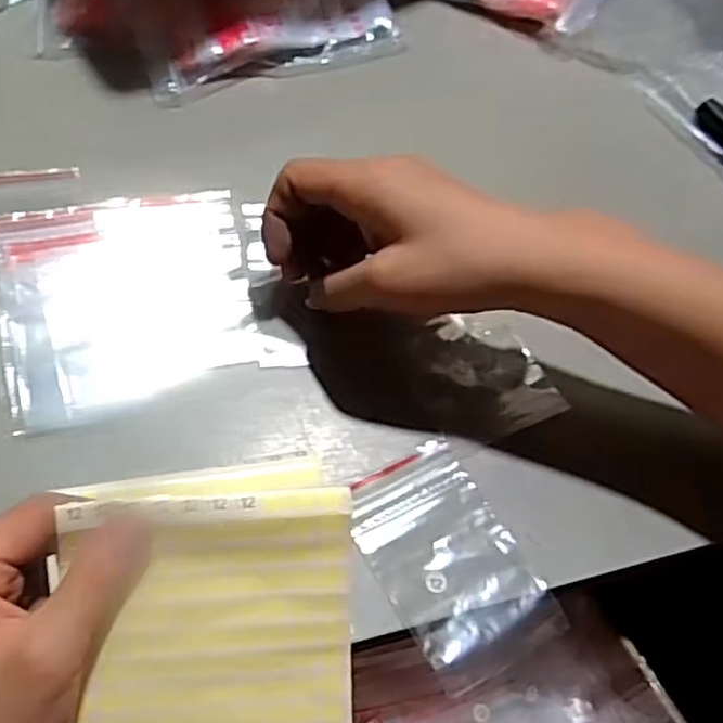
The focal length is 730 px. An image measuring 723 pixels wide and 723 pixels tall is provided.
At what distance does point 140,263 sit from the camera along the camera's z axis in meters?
0.406

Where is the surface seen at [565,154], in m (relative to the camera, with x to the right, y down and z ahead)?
(0.137, -0.144, 0.584)

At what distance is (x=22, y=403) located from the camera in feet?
1.173

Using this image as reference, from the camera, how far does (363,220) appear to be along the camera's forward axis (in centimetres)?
35.2

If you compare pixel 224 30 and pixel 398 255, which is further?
pixel 224 30

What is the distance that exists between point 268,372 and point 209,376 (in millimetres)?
31

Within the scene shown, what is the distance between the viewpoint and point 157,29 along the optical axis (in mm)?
477

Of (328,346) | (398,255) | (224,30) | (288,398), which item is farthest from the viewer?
(328,346)

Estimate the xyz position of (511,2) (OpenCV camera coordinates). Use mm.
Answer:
(90, -232, 539)

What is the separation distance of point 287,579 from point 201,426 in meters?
0.102

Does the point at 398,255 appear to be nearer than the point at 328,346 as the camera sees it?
Yes

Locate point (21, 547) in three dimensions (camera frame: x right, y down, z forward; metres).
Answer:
(-0.136, 0.075, 0.267)

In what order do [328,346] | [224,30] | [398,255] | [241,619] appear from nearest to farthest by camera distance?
[241,619] < [398,255] < [224,30] < [328,346]

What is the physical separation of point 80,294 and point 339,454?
0.167 m

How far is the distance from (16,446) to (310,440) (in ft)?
0.499

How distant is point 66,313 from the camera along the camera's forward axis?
15.05 inches

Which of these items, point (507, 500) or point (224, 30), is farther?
point (224, 30)

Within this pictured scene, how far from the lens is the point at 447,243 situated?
0.332 metres

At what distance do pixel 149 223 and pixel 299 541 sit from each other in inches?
8.18

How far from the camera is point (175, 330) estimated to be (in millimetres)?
392

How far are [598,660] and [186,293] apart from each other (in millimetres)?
329

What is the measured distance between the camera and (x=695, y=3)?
0.549 meters

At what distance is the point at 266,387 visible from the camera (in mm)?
386
